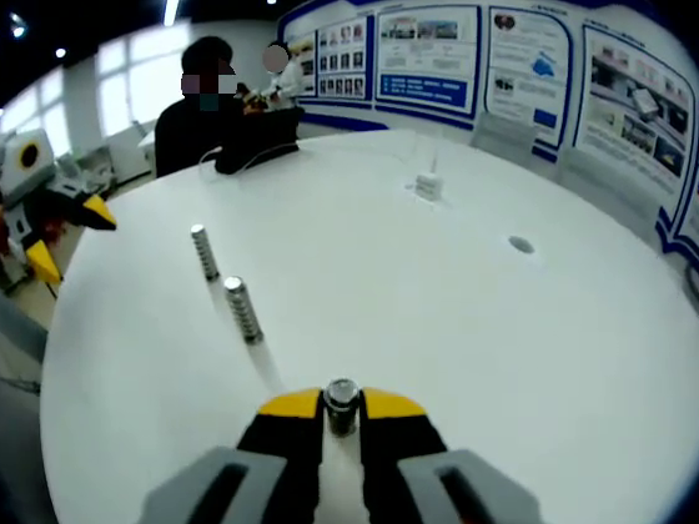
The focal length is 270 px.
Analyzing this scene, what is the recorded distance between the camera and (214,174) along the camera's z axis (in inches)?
20.13

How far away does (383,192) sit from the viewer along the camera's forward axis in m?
0.41

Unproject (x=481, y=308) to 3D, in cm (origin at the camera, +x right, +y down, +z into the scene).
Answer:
(12.1, 4.2, 21.7)

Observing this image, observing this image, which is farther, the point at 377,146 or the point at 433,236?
the point at 377,146

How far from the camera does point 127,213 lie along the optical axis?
37.1 centimetres

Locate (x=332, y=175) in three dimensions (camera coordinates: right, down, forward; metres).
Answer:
(-0.031, -0.163, 0.475)

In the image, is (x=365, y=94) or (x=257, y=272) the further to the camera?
(x=365, y=94)

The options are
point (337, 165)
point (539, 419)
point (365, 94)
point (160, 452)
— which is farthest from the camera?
point (365, 94)

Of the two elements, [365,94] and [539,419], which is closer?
[539,419]

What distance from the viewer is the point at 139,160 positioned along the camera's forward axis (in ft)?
9.95

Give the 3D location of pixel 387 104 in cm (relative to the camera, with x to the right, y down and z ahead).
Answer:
(40.4, -163.7, 235.4)

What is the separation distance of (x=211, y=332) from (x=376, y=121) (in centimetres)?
291.6

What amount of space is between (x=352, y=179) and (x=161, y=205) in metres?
0.36

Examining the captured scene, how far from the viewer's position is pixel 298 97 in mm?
3502

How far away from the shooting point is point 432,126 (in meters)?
2.08

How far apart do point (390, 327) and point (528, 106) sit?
204.1cm

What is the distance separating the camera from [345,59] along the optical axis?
2457 mm

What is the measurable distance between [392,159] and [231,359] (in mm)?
555

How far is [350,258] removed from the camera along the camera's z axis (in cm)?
27.0

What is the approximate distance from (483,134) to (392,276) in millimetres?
1829

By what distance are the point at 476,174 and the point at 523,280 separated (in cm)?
39.9

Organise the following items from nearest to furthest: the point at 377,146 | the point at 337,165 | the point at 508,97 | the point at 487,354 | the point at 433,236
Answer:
the point at 487,354, the point at 433,236, the point at 337,165, the point at 377,146, the point at 508,97

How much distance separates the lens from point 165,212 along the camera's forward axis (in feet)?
1.19
